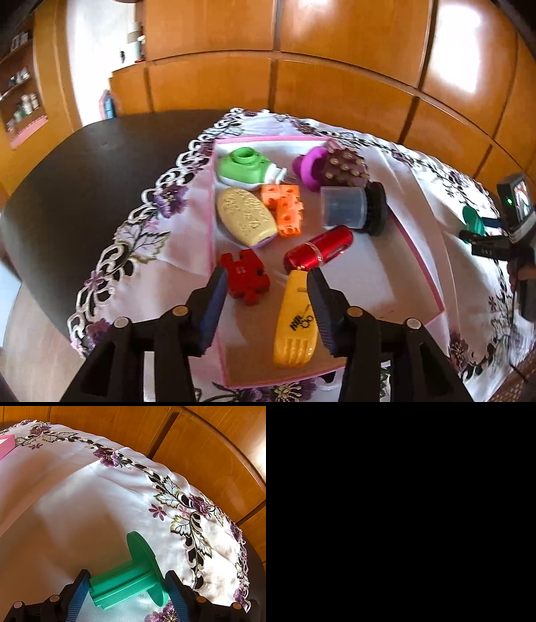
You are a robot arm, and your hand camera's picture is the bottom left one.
Input: whats closer to the camera the point at [61, 439] or the green spool at [128, 583]
Output: The green spool at [128, 583].
Input: The white embroidered tablecloth at [64, 505] or the point at [209, 571]: which one is nearer the camera?
Output: The white embroidered tablecloth at [64, 505].
Input: The point at [107, 517] or the point at [69, 619]: which one is nearer the camera?
Output: The point at [69, 619].
